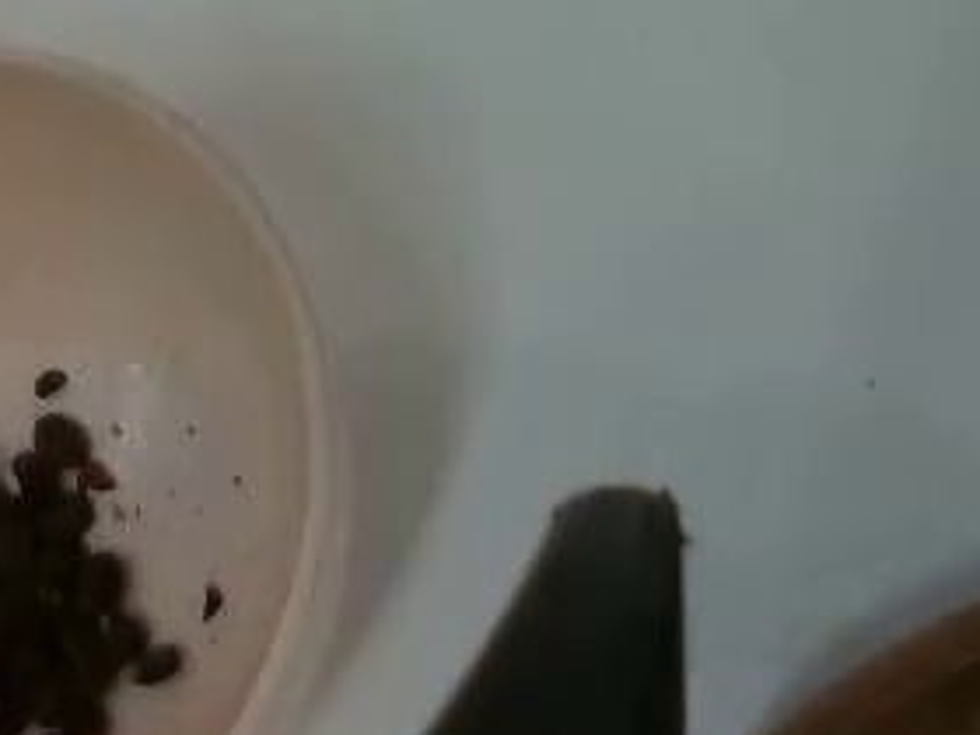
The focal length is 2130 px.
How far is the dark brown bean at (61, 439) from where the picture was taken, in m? 0.396 m
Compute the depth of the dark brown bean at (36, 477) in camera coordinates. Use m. 0.393 m
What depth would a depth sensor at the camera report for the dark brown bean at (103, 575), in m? 0.386 m
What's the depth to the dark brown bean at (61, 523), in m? 0.391 m
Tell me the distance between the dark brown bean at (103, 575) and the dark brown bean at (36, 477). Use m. 0.023 m
